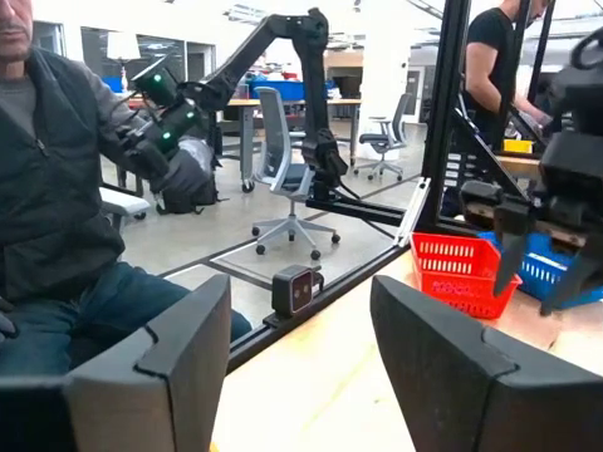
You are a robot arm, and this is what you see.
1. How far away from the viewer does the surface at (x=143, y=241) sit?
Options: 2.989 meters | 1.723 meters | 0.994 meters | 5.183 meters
2.989 meters
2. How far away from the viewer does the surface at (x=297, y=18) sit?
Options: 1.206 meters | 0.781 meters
0.781 meters
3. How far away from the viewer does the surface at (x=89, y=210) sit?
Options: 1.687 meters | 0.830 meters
0.830 meters
